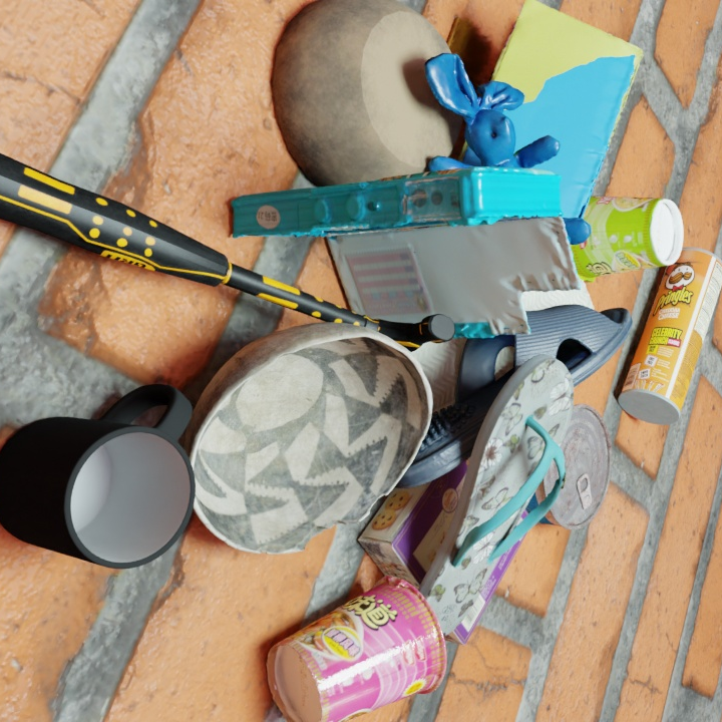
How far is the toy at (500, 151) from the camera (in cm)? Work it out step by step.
Edge pixels: (429, 59), (583, 241)
Actual size ≈ 18.9 cm
Size in pixels = √((583 − 429)² + (241 − 59)²) = 238 px
Focal length ≈ 920 px
Depth = focal length × actual size ÷ size in pixels = 920 × 18.9 ÷ 238 = 73.1 cm
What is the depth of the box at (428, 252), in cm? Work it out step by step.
Edge pixels: (232, 235), (560, 197)
Actual size ≈ 23.0 cm
Size in pixels = √((560 − 232)² + (235 − 197)²) = 330 px
Depth = focal length × actual size ÷ size in pixels = 920 × 23.0 ÷ 330 = 64.1 cm
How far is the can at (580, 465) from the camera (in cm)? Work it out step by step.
Edge pixels: (600, 416), (552, 524)
Actual size ≈ 12.4 cm
Size in pixels = √((600 − 552)² + (524 − 416)²) = 118 px
Depth = focal length × actual size ÷ size in pixels = 920 × 12.4 ÷ 118 = 96.7 cm
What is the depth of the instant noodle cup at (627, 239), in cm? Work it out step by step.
Edge pixels: (572, 246), (683, 246)
Actual size ≈ 11.9 cm
Size in pixels = 683 − 572 = 111 px
Depth = focal length × actual size ÷ size in pixels = 920 × 11.9 ÷ 111 = 98.6 cm
